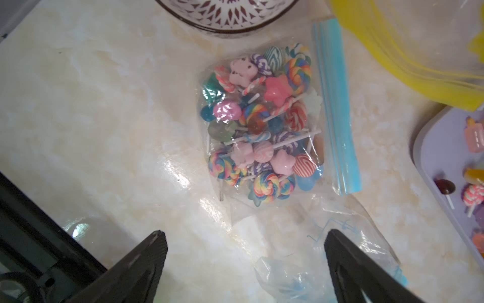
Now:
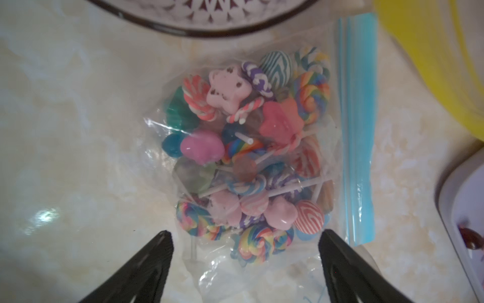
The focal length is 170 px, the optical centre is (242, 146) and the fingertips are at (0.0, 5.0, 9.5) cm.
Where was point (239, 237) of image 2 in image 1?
[253, 181]
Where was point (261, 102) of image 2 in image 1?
[264, 78]
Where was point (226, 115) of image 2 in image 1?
[241, 90]
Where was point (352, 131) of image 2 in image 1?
[332, 99]
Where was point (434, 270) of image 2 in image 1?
[422, 221]
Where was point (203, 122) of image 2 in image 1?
[228, 92]
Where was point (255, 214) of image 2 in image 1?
[264, 159]
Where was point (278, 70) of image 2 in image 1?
[274, 57]
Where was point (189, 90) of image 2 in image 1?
[219, 73]
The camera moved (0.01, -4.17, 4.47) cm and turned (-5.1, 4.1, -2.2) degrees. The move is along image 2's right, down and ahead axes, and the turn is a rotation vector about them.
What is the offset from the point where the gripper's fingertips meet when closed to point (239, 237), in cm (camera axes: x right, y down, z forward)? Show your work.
Same point in image 1: (253, 181)
Lens distortion: small
Corrected for the turn = (253, 181) rotated by (5.1, -4.1, 2.2) degrees = (240, 166)
Parallax in y = 166 - 237 = -71 px
Pixels from centre = 166 - 146 = 20 px
Depth = (focal length * move down - pixels from centre * move ahead) / parallax = (170 * (-4.17) - 20 * 4.47) / (-71) = (-708.9 - 89.4) / (-71) = -798.3 / (-71) = 11.2 cm
Right of the camera: about -0.2 cm
Down from the camera: about 5.6 cm
From the fingertips = (right, down, depth) - fingertips = (-0.2, 5.6, 11.2) - (0.0, 5.0, 9.5) = (-0.2, 0.6, 1.7) cm
Is that point where the fingertips would close? maybe
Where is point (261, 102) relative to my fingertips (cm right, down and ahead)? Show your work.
Same point in image 1: (264, 78)
Lens distortion: small, but non-square pixels can throw off triangulation
Depth by eye: about 8.4 cm
Right of the camera = (x - centre x) * depth / focal length = (261 - 242) * 8.4 / 170 = 0.9 cm
Down from the camera = (y - centre y) * depth / focal length = (102 - 146) * 8.4 / 170 = -2.2 cm
From the fingertips = (right, down, depth) - fingertips = (0.9, -2.2, 8.4) - (0.0, 5.0, 9.5) = (0.9, -7.2, -1.1) cm
Is that point where the fingertips would close? no
